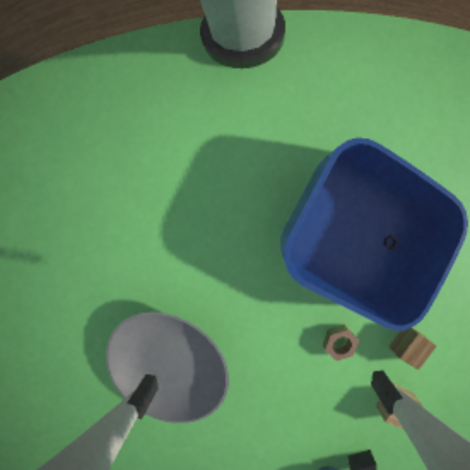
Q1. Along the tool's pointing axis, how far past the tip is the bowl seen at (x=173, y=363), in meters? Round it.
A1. 0.18 meters

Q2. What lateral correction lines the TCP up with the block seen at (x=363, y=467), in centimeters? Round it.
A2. right by 13 centimeters

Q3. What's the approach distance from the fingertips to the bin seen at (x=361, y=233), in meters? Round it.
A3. 0.18 meters

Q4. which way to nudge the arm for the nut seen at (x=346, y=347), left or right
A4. right

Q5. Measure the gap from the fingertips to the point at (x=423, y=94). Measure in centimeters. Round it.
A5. 33 centimeters

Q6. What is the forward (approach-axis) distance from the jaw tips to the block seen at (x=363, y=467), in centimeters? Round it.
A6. 15 centimeters

